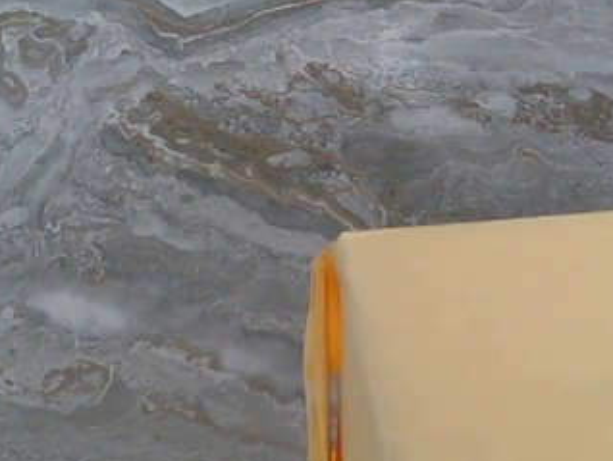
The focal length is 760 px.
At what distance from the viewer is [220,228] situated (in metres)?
0.277

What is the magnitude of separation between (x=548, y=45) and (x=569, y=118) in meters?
0.041

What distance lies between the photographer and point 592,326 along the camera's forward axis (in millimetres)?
83

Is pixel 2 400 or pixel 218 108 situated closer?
pixel 2 400

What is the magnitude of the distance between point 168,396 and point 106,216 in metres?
0.072

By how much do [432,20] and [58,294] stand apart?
0.655 ft

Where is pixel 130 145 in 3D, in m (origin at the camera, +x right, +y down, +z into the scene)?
(-0.067, -0.032, 0.292)

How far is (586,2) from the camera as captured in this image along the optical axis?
0.358m

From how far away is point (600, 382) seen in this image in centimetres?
7.5

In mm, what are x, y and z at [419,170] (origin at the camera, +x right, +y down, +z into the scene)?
(44, -23, 299)

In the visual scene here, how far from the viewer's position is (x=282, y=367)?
0.822 ft

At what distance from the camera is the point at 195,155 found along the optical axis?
29.2cm

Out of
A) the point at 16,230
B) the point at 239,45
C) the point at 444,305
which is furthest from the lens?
the point at 239,45

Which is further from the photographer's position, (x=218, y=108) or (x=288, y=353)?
(x=218, y=108)

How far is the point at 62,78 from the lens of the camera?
0.305m

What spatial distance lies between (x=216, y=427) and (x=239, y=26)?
17.4 centimetres

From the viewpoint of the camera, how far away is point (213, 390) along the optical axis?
245 mm

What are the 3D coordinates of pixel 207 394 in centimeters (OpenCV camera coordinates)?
(-3.2, 5.3, 24.4)

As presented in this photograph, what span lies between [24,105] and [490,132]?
0.605 ft

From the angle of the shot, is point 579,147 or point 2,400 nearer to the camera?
point 2,400

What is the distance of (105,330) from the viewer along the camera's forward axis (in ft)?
0.828

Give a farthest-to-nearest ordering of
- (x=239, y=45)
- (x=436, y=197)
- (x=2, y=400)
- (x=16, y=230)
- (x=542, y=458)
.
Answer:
(x=239, y=45), (x=436, y=197), (x=16, y=230), (x=2, y=400), (x=542, y=458)

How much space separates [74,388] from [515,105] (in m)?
0.209
